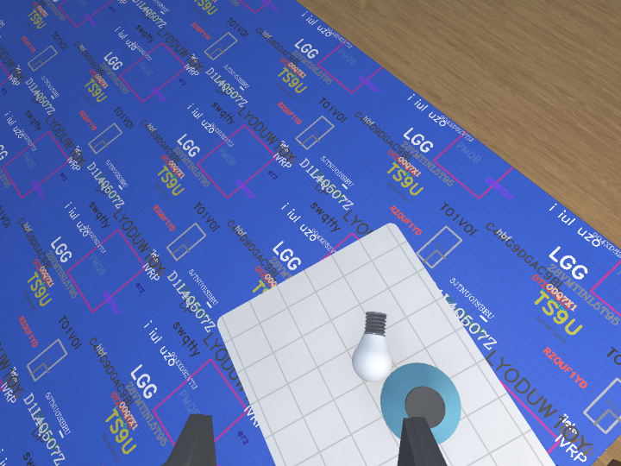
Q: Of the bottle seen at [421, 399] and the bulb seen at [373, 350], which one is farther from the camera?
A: The bulb.
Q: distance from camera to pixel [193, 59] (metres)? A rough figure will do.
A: Approx. 0.71 m.
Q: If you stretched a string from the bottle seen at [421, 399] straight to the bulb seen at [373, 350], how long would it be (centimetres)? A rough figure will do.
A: Approx. 14 cm.
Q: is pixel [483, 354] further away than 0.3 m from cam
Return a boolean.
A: True
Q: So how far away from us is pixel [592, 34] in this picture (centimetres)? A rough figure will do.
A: Approx. 157 cm.
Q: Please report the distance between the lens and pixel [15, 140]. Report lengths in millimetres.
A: Approx. 713 mm.
